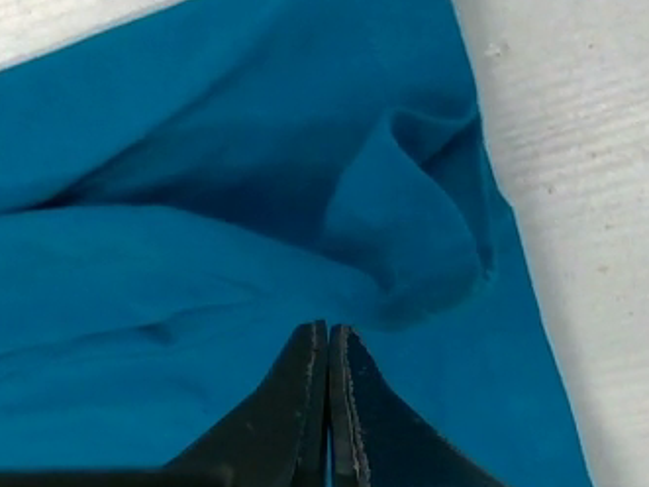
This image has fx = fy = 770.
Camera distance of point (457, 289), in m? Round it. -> 0.21 m
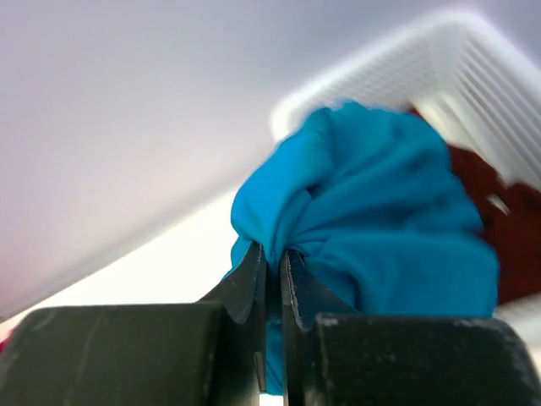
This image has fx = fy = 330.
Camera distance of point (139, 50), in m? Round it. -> 0.36 m
